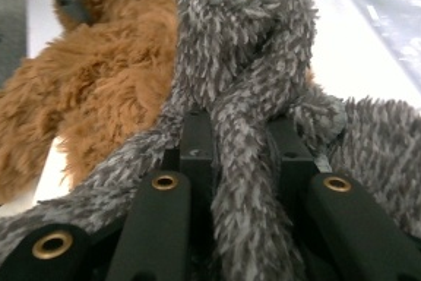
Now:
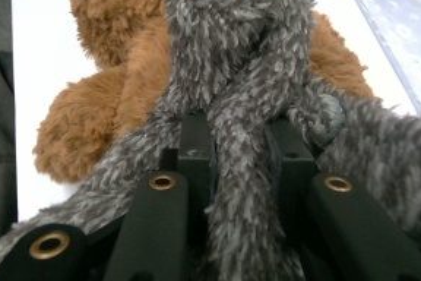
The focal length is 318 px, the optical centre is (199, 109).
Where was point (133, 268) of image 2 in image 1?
on the gripper
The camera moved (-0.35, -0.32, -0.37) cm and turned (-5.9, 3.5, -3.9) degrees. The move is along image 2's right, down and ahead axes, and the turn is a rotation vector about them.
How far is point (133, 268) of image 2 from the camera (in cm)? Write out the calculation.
Same point in image 1: it moves with the camera, so can't triangulate
Depth ≈ 4.9 cm
